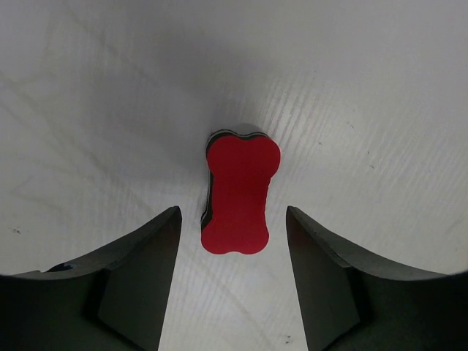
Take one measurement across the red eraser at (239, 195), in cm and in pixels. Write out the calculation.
Physical size: about 6.7 cm
Edge pixels: (236, 251), (244, 135)
Size in the image = sqrt((244 - 236)^2 + (251 - 135)^2) = 116 px
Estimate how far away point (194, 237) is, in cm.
18.3
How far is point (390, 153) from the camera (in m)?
0.173
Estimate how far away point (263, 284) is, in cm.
20.2
